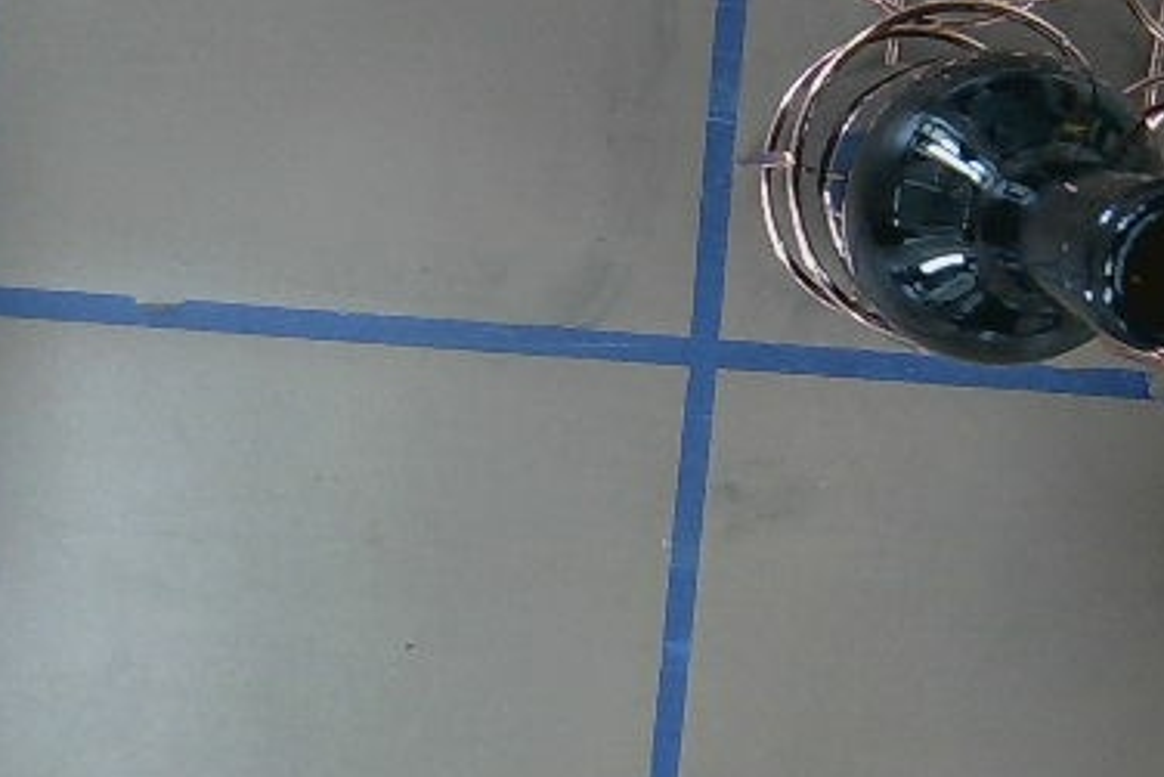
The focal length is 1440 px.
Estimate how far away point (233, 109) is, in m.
0.467
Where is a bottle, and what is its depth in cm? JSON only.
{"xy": [1013, 221], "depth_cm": 28.9}
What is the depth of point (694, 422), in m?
0.488
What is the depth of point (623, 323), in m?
0.482
